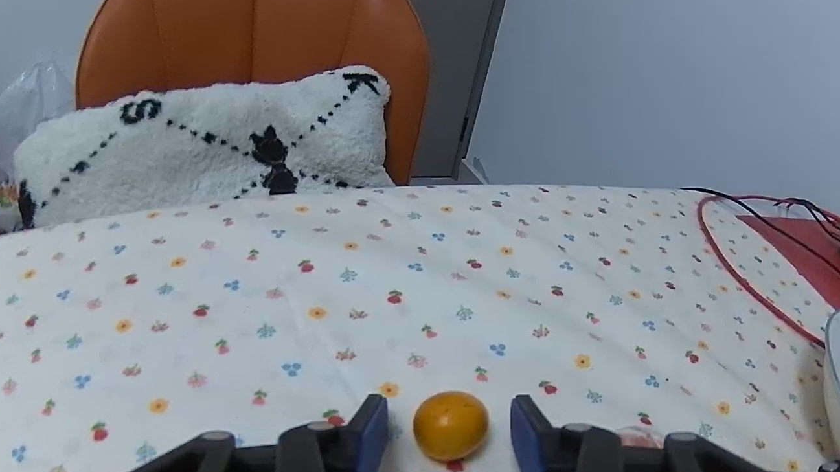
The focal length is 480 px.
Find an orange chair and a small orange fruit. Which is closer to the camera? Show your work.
Orange chair: pixel (257, 22), depth ~ 55.2 cm
Small orange fruit: pixel (451, 425), depth ~ 15.4 cm
Compare the depths: 15.4 < 55.2
Answer: small orange fruit
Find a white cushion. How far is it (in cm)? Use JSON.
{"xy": [212, 145], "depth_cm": 47.4}
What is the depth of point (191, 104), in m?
0.454
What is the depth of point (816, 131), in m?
0.673
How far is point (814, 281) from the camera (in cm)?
35.6
